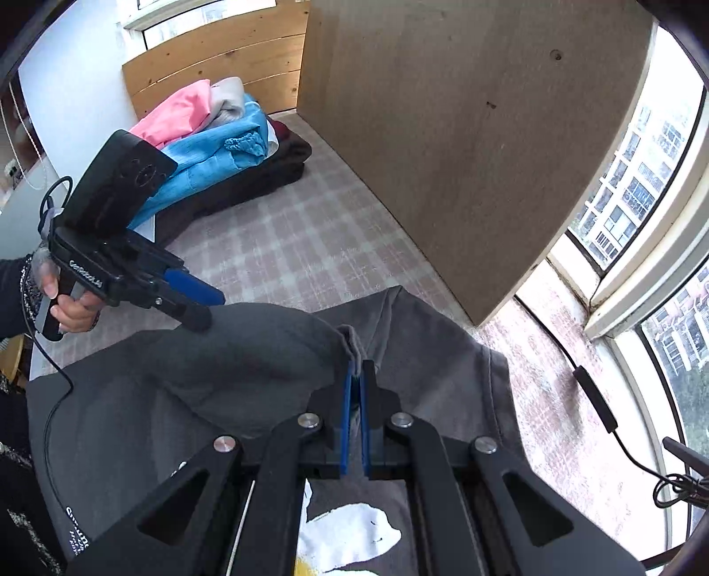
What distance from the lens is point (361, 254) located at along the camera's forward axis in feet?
0.82

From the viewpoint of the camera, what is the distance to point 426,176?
212 mm

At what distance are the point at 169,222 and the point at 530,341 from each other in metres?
0.39

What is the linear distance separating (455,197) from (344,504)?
0.23 meters

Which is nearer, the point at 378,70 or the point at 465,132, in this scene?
the point at 465,132

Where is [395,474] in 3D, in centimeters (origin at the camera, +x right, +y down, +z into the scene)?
(1.1, 5.0, 6.4)

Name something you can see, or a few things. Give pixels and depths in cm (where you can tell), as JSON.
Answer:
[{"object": "grey T-shirt", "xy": [186, 390], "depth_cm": 17.4}, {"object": "tall wooden panel", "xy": [443, 132], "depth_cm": 17.7}, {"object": "black cable", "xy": [594, 398]}, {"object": "pink checked cover", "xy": [288, 247], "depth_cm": 25.8}]

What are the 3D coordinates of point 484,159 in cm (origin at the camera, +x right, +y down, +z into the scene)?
(8.7, -9.2, 15.3)

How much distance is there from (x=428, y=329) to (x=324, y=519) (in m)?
0.16

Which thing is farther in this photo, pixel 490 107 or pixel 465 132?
pixel 465 132

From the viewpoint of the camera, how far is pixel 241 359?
0.18 m

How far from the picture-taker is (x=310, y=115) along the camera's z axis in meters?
0.41

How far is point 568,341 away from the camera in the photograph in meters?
0.19

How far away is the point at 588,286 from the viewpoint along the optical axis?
0.20m

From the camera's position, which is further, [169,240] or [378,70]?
[169,240]

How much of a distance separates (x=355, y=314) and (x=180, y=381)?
0.15m

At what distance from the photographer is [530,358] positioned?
0.19 meters

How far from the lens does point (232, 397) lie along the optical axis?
176mm
